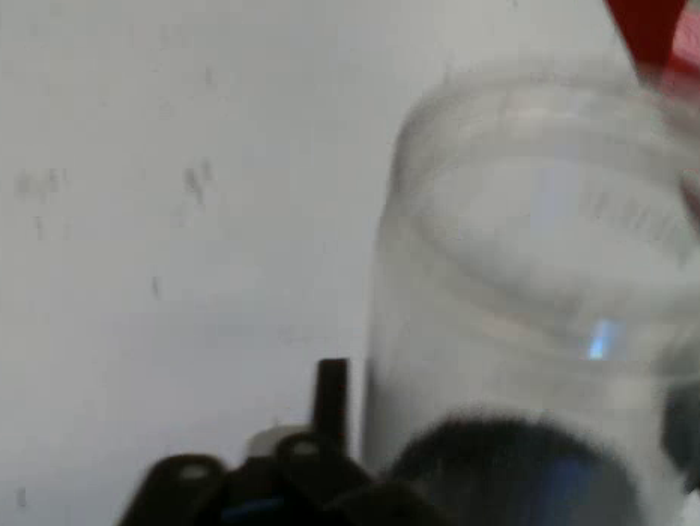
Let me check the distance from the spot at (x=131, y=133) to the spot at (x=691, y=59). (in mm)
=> Around 679 millimeters
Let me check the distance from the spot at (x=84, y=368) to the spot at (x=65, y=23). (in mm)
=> Around 268 millimeters
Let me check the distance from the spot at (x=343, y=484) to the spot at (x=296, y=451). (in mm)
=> Around 12 millimeters
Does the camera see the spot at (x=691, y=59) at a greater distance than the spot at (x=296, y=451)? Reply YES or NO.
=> YES
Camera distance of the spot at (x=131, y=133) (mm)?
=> Around 447 millimeters
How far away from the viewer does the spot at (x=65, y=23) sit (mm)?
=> Around 524 millimeters
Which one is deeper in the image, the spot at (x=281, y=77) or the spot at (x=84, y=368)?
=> The spot at (x=281, y=77)
